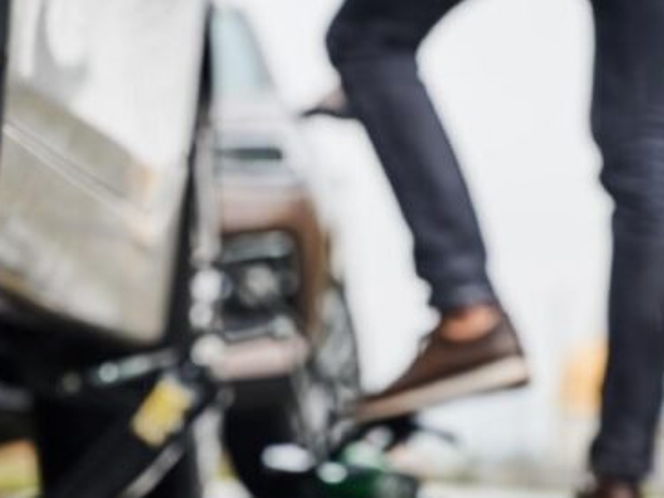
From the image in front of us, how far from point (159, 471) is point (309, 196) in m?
1.87

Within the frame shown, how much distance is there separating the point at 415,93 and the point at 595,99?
368 millimetres

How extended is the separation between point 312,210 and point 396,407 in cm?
226

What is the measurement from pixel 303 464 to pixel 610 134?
1.41 meters

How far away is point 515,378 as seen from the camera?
3736 mm

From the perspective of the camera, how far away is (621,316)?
156 inches

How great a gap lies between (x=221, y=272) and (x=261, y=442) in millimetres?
1058

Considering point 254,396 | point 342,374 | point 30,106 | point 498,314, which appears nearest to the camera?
point 30,106

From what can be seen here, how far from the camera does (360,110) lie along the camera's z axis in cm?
391

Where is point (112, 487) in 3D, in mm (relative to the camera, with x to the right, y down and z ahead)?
(-416, 452, 4122)

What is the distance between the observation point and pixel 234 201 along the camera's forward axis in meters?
5.80

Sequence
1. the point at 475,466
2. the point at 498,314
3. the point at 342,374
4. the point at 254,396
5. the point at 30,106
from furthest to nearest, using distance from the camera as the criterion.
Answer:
1. the point at 475,466
2. the point at 342,374
3. the point at 254,396
4. the point at 498,314
5. the point at 30,106

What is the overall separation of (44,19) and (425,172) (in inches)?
54.9

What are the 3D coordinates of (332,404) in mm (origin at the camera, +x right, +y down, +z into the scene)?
(3, 416, 5825)

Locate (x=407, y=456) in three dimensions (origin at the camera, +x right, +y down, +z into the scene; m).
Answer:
(0.18, 0.49, 5.15)

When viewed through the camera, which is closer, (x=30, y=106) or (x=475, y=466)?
(x=30, y=106)

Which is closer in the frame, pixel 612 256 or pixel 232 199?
pixel 612 256

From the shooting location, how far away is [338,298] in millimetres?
6463

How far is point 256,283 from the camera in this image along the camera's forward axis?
5556mm

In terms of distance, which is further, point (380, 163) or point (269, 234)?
point (269, 234)

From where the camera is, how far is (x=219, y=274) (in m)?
4.48

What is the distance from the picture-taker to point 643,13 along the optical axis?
3881 mm

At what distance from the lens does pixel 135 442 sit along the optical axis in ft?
13.6
